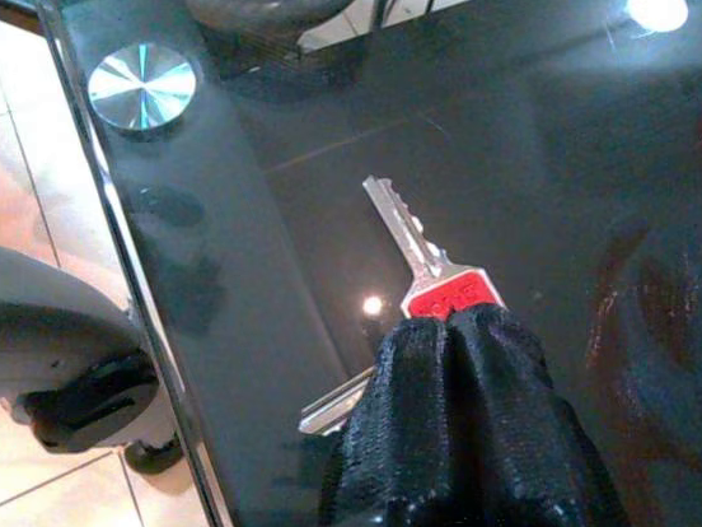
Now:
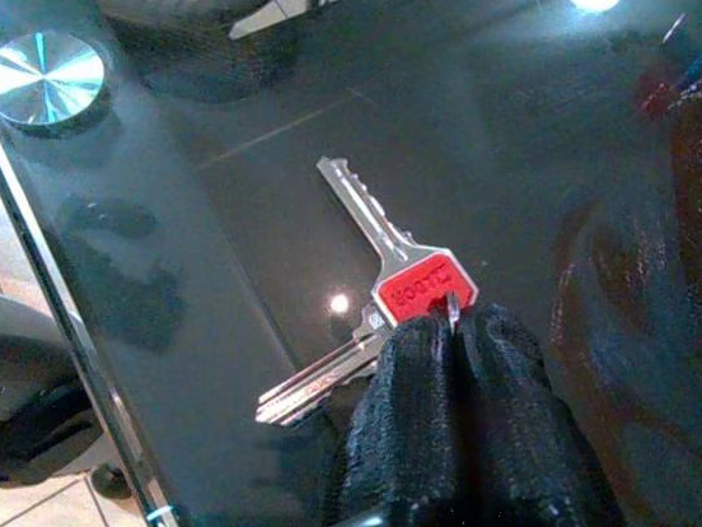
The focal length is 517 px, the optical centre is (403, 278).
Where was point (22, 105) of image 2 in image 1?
[121, 109]
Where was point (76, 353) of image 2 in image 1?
[151, 337]
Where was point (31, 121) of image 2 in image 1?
[130, 126]
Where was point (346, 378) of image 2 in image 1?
hidden
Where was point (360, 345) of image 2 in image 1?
hidden
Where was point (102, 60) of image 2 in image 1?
[194, 69]
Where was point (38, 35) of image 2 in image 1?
[142, 46]
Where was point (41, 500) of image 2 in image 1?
[75, 468]
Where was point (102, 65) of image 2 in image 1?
[195, 75]
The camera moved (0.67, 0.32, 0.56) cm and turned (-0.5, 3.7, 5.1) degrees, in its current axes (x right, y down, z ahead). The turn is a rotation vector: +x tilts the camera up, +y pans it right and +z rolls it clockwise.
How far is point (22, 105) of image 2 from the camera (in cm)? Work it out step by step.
Match in image 1: (121, 109)
Lens distortion: small
With the camera's turn undone = (121, 109) rotated by (0.5, -3.7, -5.1) degrees = (60, 126)
Disparity in x = 60 − 22 = 38 px
Pixels from centre = 60 − 403 = -343 px
Depth = (focal length × move right − pixels from centre × move ahead) ÷ disparity = (517 × 0.67 − (-343) × 0.56) ÷ 38 = (346.39 − (-192.08)) ÷ 38 = 538.47 ÷ 38 = 14.2 cm
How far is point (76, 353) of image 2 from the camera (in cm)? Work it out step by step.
Match in image 1: (151, 337)
Lens distortion: small
With the camera's turn undone = (151, 337) rotated by (0.5, -3.7, -5.1) degrees = (115, 359)
Disparity in x = 115 − 76 = 39 px
Pixels from centre = 115 − 403 = -288 px
Depth = (focal length × move right − pixels from centre × move ahead) ÷ disparity = (517 × 0.67 − (-288) × 0.56) ÷ 39 = (346.39 − (-161.28)) ÷ 39 = 507.67 ÷ 39 = 13.0 cm
